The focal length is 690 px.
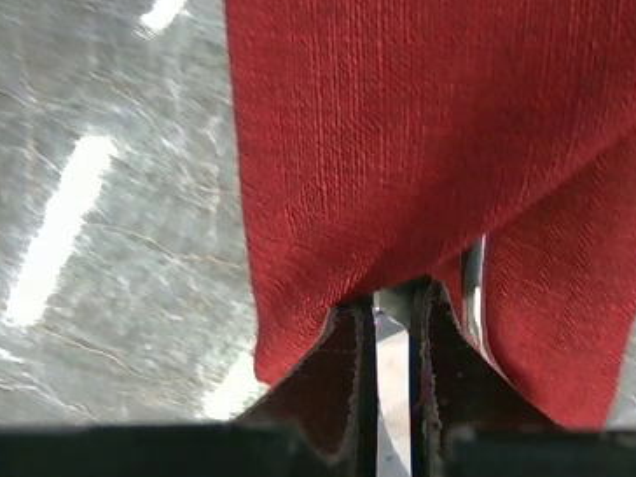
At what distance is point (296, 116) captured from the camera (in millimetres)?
126

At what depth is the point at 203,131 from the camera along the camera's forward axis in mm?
160

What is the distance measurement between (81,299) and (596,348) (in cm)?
14.0

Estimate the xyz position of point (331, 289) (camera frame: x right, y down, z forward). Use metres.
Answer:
(0.003, 0.010, 0.135)

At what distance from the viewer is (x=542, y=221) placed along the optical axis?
0.131m

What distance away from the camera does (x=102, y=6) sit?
0.145 meters

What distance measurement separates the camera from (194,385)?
0.217 meters

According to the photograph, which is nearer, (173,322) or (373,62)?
(373,62)

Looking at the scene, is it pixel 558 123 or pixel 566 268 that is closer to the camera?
pixel 558 123

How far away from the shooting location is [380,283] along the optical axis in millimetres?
131

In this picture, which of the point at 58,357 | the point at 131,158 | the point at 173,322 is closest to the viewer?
the point at 131,158

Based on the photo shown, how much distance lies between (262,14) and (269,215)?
1.60 inches

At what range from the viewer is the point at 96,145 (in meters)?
0.168

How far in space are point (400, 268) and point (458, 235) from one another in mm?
13

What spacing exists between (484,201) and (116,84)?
0.287 ft

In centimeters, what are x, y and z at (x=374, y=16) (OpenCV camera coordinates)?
(0.9, -3.6, 10.9)

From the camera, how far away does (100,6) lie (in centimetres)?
14.6

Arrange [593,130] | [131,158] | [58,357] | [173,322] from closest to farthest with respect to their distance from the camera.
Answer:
1. [593,130]
2. [131,158]
3. [173,322]
4. [58,357]

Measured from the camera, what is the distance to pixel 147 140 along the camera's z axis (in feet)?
0.539

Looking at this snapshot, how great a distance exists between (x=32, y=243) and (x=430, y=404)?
14.3 centimetres

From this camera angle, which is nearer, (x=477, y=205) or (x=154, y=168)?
(x=477, y=205)

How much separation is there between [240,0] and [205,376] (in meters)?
0.126

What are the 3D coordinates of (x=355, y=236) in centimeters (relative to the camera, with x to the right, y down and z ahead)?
(0.7, 0.0, 12.9)
